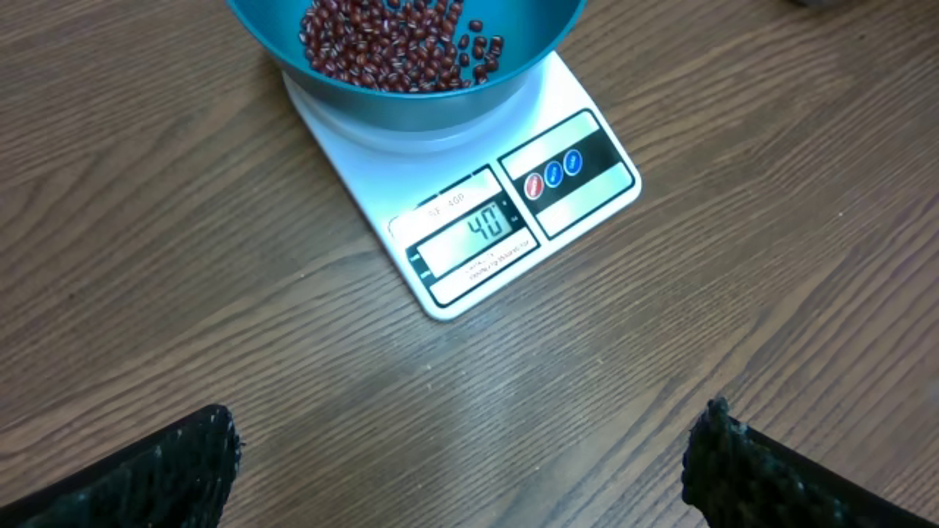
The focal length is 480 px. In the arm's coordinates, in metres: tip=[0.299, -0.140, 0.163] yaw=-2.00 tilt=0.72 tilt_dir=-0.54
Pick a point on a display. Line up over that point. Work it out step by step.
Display: at (473, 232)
Spot straight below the gripper: (439, 406)
Offset right in the picture: about 0.016 m
Offset up in the picture: about 0.093 m
Picture right, in the arm's axes = (cos(yaw), sin(yaw)) = (cos(-2.00), sin(-2.00)) = (-0.416, -0.909)
Picture up, in the arm's axes = (-sin(yaw), cos(yaw)) = (0.909, -0.416)
Move = offset right * picture right + offset up * picture up = 0.016 * (-0.416, -0.909) + 0.093 * (0.909, -0.416) = (0.078, -0.053) m
Target = tip + move = (0.299, -0.140) + (0.078, -0.053) = (0.377, -0.193) m
Distance to move = sqrt(0.078^2 + (-0.053)^2) = 0.094 m
Lined up to begin with (within 0.02 m)? 0.094 >= 0.02, so no
